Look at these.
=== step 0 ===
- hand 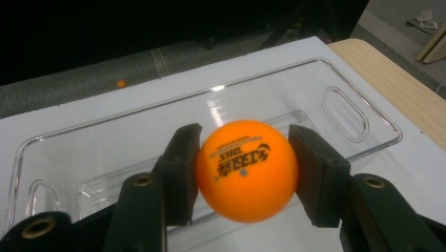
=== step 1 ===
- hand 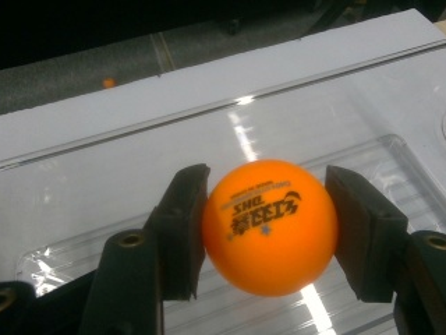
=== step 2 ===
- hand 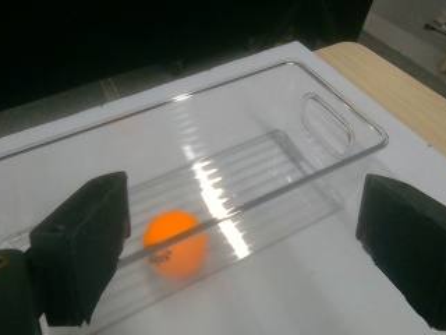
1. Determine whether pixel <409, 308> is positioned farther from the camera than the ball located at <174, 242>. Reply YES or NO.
YES
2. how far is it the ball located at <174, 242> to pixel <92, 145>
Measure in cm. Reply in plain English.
Best guess: 10 centimeters.
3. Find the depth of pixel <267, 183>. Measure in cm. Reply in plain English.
Pixel <267, 183> sits about 25 centimeters away.
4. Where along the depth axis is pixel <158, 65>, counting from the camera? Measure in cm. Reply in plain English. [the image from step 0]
129 centimeters, roughly.
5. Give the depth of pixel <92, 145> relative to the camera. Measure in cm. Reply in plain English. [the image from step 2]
Estimated at 20 centimeters.
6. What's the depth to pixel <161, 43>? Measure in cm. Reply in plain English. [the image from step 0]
It's about 130 centimeters away.
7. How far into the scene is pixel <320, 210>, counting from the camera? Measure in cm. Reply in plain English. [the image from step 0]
I'd estimate 7 centimeters.
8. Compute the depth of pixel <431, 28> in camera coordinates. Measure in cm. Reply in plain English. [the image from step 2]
Roughly 171 centimeters.
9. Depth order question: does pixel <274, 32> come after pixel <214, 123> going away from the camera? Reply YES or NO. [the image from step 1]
YES
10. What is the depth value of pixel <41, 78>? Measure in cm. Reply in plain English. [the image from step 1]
I'd estimate 118 centimeters.
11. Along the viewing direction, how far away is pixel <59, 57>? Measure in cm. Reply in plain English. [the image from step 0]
I'd estimate 114 centimeters.
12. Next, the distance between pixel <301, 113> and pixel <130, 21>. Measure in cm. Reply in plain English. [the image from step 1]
I'd say 116 centimeters.
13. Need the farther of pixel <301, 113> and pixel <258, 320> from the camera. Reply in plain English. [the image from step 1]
Pixel <301, 113>.
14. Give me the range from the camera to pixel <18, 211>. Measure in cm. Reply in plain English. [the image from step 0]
14 centimeters from the camera.
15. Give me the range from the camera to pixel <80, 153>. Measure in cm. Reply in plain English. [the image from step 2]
Maybe 20 centimeters.
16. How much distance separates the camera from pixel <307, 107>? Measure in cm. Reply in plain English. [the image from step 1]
Estimated at 22 centimeters.
